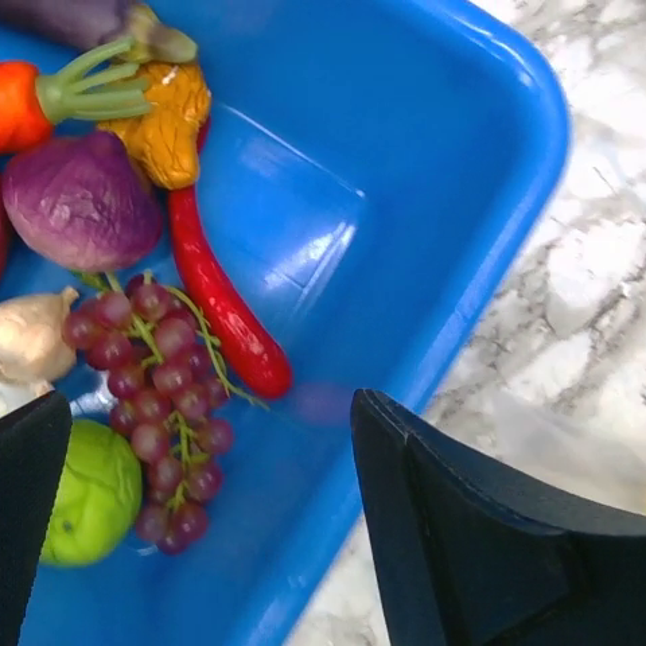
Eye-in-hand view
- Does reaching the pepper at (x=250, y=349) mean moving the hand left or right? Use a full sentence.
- Measured against the claw, the pepper at (x=250, y=349) lies right.
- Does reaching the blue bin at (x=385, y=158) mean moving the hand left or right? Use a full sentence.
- Measured against the claw, the blue bin at (x=385, y=158) lies right.
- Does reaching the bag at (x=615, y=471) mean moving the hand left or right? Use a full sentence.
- Measured against the claw, the bag at (x=615, y=471) lies right.
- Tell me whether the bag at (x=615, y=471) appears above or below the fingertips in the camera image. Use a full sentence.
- The bag at (x=615, y=471) appears below the fingertips in the camera image.
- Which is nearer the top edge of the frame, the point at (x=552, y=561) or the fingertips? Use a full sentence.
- The fingertips are closer to the top edge than the point at (x=552, y=561).
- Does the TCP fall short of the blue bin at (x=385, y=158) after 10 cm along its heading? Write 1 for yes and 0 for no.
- 1
